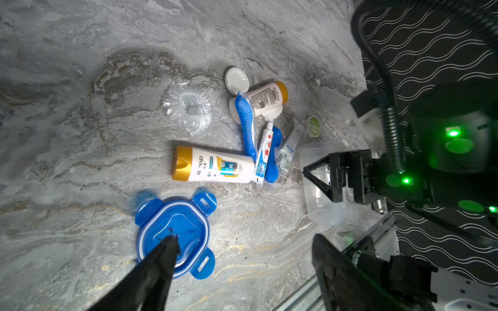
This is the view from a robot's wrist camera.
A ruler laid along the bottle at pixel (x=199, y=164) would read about 118 mm.
